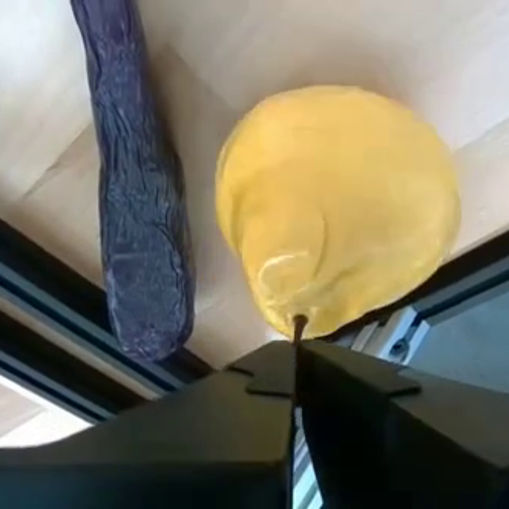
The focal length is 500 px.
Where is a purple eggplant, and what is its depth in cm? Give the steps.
Pixel: (134, 169)
Opposite edges: (99, 183), (182, 173)
Span in pixels = √((182 - 99)² + (183 - 173)²) = 84 px
True span ≈ 2.9 cm
Distance = focal length · true span / span in pixels = 500 · 2.9 / 84 = 17.3 cm
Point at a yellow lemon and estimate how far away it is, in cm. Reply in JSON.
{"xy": [341, 200], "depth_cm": 12.8}
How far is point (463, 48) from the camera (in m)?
0.160
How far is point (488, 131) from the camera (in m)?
0.180
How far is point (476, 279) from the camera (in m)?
0.223
